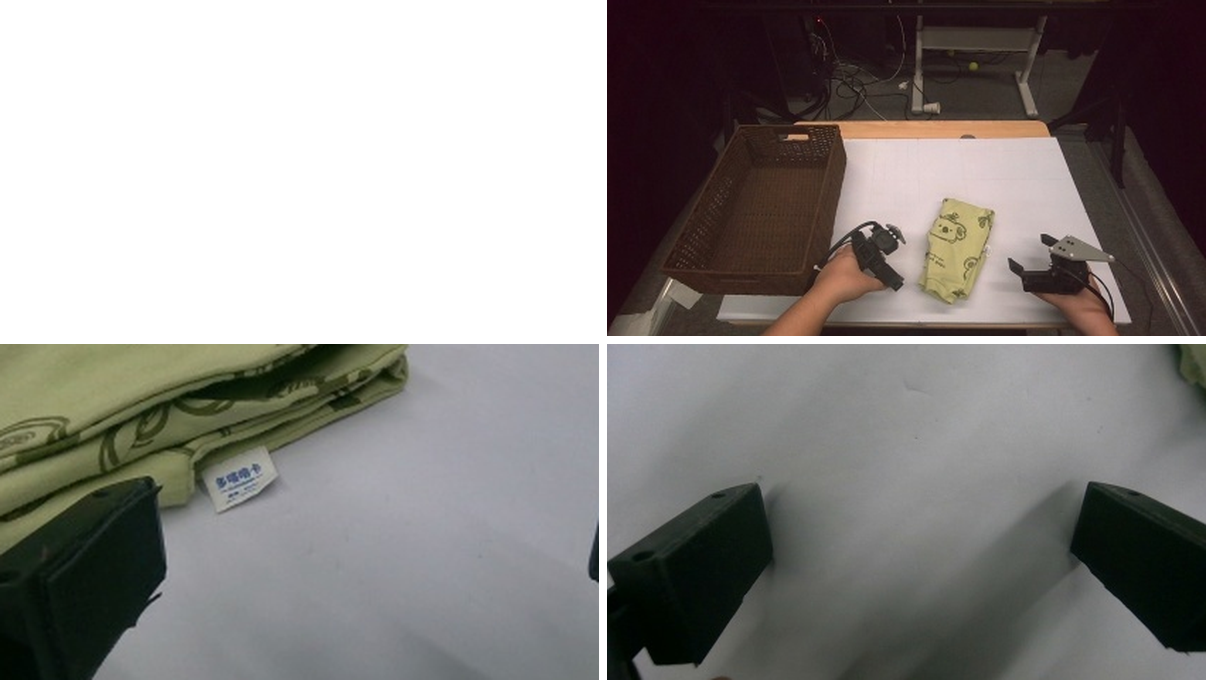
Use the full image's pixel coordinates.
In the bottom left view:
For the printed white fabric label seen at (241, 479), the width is 0.025 metres.
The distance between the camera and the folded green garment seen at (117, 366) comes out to 0.154 metres.
